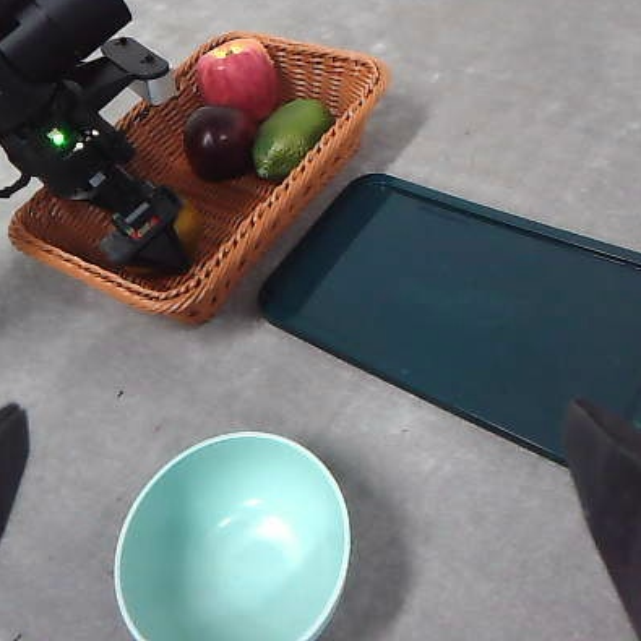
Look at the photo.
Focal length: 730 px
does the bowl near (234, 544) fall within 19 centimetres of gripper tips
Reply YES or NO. NO.
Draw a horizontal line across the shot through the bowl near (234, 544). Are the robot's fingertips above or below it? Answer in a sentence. The robot's fingertips appear above the bowl near (234, 544) in the shot.
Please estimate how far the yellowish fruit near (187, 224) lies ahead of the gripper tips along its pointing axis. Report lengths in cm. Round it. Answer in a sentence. The approach depth from the fingertips to the yellowish fruit near (187, 224) is about 41 centimetres.
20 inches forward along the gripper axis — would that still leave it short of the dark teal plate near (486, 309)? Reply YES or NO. NO.
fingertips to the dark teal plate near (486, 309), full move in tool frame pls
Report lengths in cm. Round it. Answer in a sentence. The TCP reaches the dark teal plate near (486, 309) after a tool-frame translation of 13 centimetres right, 14 centimetres down and 34 centimetres forward.
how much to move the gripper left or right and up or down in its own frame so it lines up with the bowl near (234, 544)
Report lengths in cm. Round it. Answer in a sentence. To line the gripper up with the bowl near (234, 544) in its own frame, it should move 4 centimetres left and 24 centimetres down.
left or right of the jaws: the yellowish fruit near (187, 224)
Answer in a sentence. To line up with the yellowish fruit near (187, 224), the gripper must shift left.
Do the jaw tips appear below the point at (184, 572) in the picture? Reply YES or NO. NO.
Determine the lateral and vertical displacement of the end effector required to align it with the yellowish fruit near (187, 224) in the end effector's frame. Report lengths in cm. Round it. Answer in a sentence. In the gripper's frame, pointing the fingers straight at the yellowish fruit near (187, 224) calls for a shift of 8 centimetres left and 11 centimetres down.
